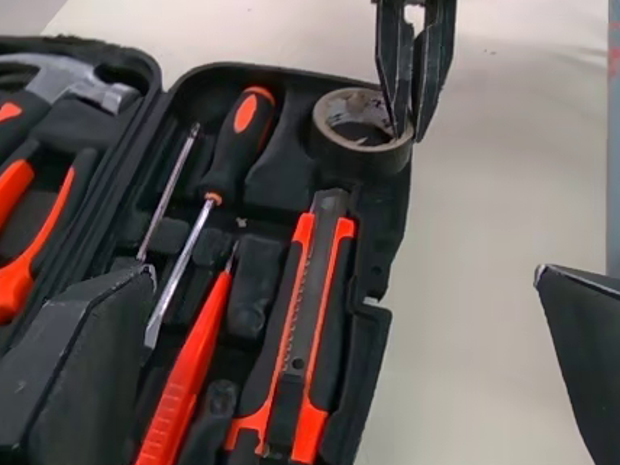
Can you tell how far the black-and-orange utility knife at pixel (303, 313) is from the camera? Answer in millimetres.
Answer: 249 millimetres
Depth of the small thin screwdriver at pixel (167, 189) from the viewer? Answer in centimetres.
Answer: 29.3 centimetres
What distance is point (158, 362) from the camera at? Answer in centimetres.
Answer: 24.5 centimetres
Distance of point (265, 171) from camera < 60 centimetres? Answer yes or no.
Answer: yes
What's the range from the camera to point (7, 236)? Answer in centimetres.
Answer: 28.1 centimetres
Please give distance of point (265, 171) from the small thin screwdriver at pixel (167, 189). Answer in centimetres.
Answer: 5.1 centimetres
